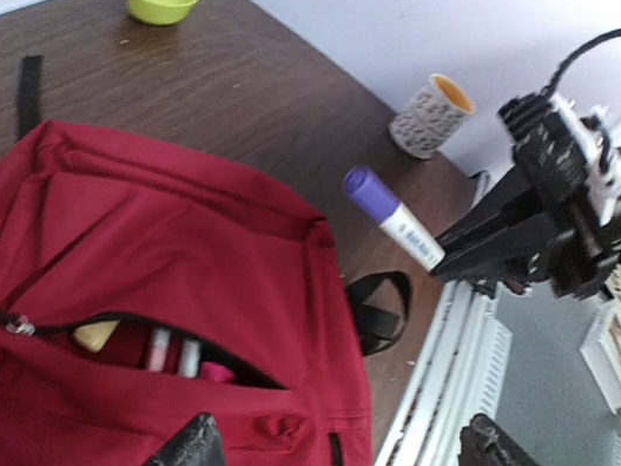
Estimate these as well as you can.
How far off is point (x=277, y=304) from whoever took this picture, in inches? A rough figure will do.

Approximately 12 in.

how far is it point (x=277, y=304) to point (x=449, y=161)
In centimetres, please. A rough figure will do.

Approximately 51 cm.

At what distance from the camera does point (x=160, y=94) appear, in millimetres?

Approximately 441 mm.

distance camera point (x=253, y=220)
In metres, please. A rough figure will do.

Approximately 0.36 m.

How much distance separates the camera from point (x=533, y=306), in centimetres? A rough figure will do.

Approximately 56 cm.

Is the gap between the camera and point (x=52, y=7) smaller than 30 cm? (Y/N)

N.

